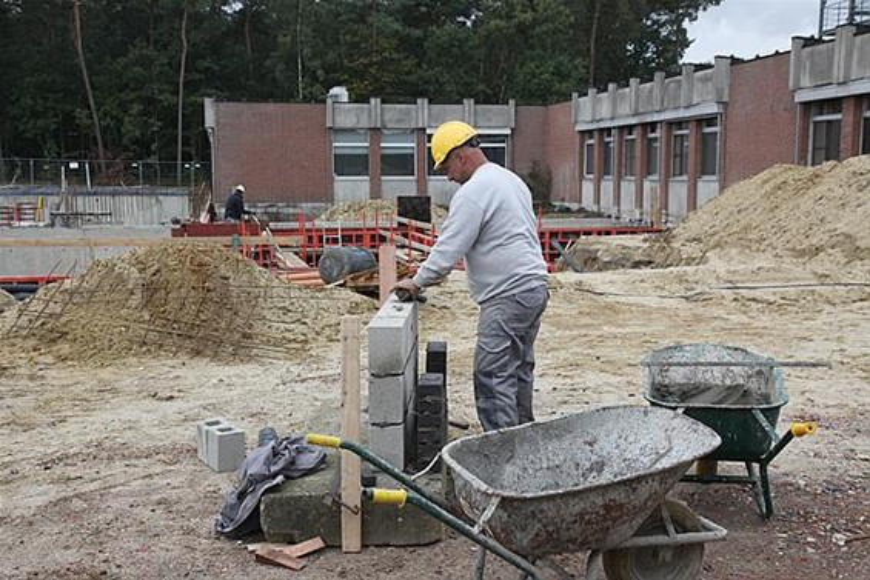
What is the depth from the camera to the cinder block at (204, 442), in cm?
662.5
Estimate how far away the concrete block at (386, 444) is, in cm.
534.4
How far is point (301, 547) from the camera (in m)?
4.988
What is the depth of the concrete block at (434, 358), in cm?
614.8
